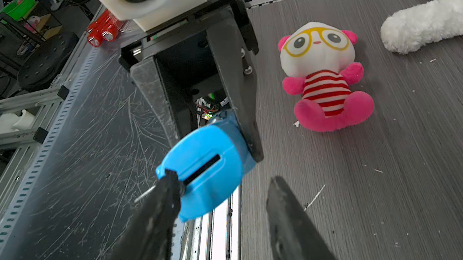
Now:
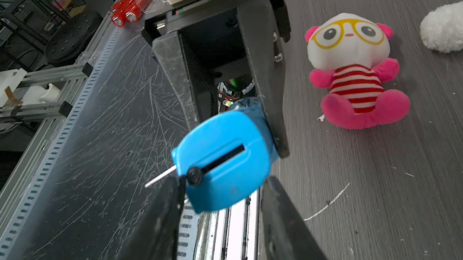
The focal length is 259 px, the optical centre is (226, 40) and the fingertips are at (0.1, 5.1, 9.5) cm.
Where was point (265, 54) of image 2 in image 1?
[235, 70]
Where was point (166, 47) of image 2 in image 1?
[143, 73]
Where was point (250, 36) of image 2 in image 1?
[220, 55]
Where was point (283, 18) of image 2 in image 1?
[250, 34]
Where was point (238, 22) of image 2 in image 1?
[208, 43]
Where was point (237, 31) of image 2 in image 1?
[208, 51]
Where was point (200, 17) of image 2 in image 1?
[173, 41]
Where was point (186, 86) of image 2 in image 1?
[165, 107]
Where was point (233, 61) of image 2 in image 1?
[208, 77]
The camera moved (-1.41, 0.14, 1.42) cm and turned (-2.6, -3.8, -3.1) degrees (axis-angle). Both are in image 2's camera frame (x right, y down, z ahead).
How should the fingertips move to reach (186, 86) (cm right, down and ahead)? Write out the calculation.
Match in image 1: (165, 107)
Lens distortion: small
With the camera's turn undone = (165, 107) rotated by (2.6, 3.8, 3.1) degrees = (180, 91)
Parallax in x = 180 − 186 = -6 px, too small to triangulate
Estimated depth ≈ 15.5 cm
Right of the camera ≈ -2.4 cm
Down from the camera ≈ 2.6 cm
Offset = (right, down, depth) − fingertips = (-2.4, 2.6, 15.5) − (0.1, 5.1, 9.5) = (-2.5, -2.5, 6.0) cm
If I closed now, would that point be between the fingertips? no
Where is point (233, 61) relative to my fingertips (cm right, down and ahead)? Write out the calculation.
Match in image 1: (208, 77)
Lens distortion: small
With the camera's turn undone = (208, 77) rotated by (2.6, 3.8, 3.1) degrees = (224, 64)
Parallax in x = 224 − 233 = -9 px, too small to triangulate
Estimated depth ≈ 20.4 cm
Right of the camera = (x − centre x) × depth / focal length = (233 − 226) × 20.4 / 259 = 0.6 cm
Down from the camera = (y − centre y) × depth / focal length = (61 − 40) × 20.4 / 259 = 1.7 cm
Offset = (right, down, depth) − fingertips = (0.6, 1.7, 20.4) − (0.1, 5.1, 9.5) = (0.5, -3.4, 10.9) cm
If I closed now, would that point be between the fingertips? no
